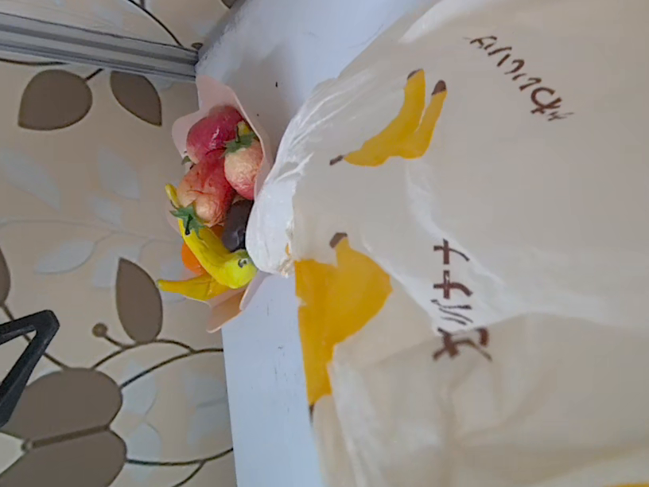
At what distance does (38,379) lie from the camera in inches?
29.22

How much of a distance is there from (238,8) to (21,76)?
1.046 feet

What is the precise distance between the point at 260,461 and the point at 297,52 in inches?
18.08

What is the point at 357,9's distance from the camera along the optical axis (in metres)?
0.452

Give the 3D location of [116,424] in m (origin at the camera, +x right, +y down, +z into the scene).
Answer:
(-0.277, 0.232, 0.779)

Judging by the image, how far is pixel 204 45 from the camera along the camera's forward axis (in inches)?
33.56

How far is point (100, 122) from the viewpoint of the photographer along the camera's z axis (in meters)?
0.851

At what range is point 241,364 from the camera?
2.367ft

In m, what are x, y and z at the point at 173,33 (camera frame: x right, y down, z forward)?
(-0.213, -0.287, 0.830)

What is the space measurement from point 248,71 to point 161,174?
28.5 centimetres

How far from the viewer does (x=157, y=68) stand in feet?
2.907

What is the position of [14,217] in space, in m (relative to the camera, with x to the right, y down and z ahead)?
(-0.398, -0.031, 0.769)

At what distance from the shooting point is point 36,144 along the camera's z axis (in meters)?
0.799

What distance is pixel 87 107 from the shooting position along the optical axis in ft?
2.769

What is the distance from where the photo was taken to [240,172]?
0.573 meters
